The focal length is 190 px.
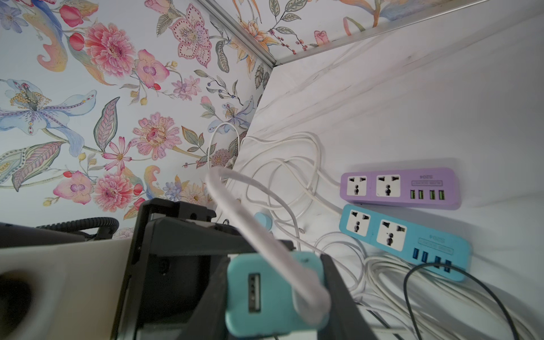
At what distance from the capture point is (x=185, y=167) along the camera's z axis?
0.733 metres

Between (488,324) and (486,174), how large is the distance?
0.531ft

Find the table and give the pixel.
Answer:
[412, 103]

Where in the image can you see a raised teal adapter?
(274, 294)

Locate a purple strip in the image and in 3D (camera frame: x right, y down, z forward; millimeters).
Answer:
(399, 188), at (205, 36, 290)

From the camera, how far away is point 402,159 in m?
0.326

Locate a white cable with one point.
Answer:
(235, 212)

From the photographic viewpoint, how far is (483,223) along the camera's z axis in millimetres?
236

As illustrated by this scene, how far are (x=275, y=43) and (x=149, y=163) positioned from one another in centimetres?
61.2

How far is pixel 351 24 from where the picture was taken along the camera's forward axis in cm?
50.8

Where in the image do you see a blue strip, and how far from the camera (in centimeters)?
(406,241), 26.4 centimeters

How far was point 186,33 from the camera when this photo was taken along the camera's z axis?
2.111 feet

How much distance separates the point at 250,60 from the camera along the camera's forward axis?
2.591ft

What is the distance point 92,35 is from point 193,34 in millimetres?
277

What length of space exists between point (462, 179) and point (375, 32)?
38.1cm

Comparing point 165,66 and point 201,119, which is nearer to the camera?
point 165,66

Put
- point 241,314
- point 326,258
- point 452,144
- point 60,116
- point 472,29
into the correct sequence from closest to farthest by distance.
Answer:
1. point 241,314
2. point 326,258
3. point 452,144
4. point 472,29
5. point 60,116

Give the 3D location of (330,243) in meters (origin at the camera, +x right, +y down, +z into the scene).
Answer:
(0.125, 0.145, 0.368)

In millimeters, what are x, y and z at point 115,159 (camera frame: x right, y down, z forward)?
(-477, -11, 604)

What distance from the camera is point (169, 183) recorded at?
0.712 m

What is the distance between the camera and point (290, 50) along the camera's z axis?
71.3 centimetres

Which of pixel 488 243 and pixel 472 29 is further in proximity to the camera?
pixel 472 29
